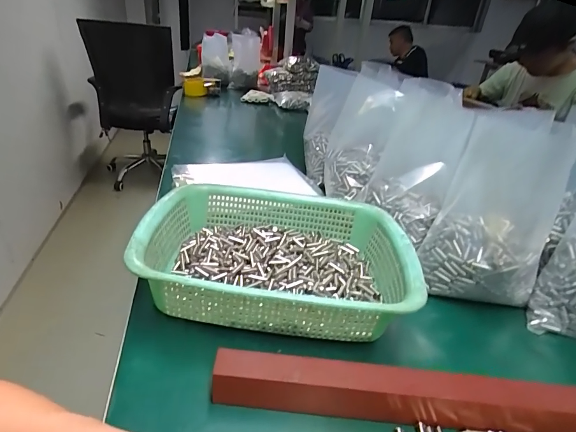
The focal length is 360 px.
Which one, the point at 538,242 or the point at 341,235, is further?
the point at 341,235

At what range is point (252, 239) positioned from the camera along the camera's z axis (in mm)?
464

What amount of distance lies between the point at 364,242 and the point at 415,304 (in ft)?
0.599

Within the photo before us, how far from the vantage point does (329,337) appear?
1.183 feet

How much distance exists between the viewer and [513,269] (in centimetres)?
40.7

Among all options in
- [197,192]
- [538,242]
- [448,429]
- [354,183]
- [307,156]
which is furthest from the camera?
[307,156]

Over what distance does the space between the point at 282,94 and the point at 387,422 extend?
48.01 inches

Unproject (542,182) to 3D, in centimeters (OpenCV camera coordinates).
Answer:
(29.7, -3.9, 43.3)

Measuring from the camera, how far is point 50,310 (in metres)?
1.797

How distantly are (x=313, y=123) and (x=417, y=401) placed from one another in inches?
22.12

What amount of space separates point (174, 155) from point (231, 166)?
0.177 meters

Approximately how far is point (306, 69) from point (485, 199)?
1072 mm

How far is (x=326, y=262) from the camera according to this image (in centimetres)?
44.2

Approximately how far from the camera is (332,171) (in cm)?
64.5

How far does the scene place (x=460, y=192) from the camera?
47.0 cm

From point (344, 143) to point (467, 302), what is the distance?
328 millimetres

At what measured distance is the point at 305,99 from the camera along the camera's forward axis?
1.305 metres

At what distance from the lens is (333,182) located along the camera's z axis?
64.4cm

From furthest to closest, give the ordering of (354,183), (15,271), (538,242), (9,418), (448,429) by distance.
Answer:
(15,271), (354,183), (538,242), (448,429), (9,418)

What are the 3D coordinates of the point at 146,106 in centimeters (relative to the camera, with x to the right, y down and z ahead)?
(-89.6, -69.5, 221.2)

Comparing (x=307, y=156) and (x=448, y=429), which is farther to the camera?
(x=307, y=156)

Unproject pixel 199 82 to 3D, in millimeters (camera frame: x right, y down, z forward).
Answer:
(-347, -521, 1376)
